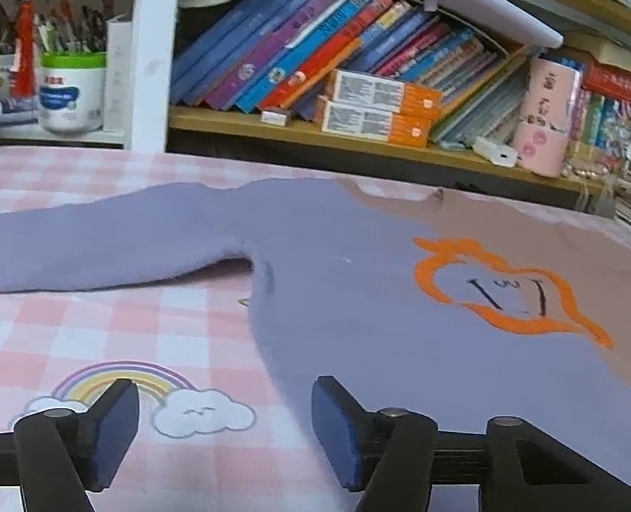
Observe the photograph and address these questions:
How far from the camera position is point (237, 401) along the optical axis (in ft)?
0.760

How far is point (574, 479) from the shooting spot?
0.242 feet

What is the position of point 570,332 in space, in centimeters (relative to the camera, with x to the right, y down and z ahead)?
(17.1, 4.9, 31.3)

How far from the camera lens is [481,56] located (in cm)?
70.3

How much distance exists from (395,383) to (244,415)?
77mm

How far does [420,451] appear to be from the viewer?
0.086 meters

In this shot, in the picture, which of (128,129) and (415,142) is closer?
(128,129)

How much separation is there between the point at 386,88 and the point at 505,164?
20.8cm

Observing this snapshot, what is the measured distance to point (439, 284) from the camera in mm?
374

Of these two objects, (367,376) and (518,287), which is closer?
(367,376)

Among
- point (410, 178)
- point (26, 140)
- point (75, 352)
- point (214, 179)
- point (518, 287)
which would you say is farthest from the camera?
point (410, 178)

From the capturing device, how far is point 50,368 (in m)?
0.218

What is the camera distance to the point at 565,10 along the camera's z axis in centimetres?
72.6

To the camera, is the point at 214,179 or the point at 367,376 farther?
the point at 214,179

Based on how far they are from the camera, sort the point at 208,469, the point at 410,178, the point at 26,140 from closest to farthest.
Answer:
the point at 208,469, the point at 26,140, the point at 410,178

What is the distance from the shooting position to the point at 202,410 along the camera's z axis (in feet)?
0.723

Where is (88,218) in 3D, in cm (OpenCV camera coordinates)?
(-16.7, -2.9, 35.8)

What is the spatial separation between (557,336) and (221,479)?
0.230 meters

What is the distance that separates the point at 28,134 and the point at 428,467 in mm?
670

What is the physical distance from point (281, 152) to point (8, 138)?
0.362 metres

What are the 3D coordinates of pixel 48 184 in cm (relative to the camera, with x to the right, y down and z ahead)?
(-24.4, -6.8, 43.2)

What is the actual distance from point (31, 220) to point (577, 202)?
0.758m

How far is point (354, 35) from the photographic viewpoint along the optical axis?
65.6cm
